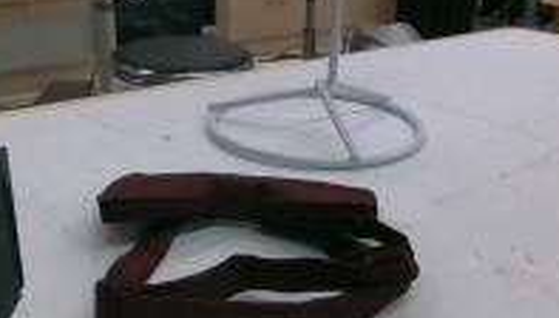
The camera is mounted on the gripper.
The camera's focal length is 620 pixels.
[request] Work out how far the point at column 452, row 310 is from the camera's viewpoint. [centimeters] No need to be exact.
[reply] About 22cm
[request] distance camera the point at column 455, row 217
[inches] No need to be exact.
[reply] About 11in
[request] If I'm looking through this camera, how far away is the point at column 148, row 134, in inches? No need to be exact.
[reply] About 15in
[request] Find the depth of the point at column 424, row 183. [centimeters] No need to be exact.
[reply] About 32cm
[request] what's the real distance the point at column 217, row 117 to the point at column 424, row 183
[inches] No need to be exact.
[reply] About 6in
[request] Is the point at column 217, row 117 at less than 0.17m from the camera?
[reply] Nope
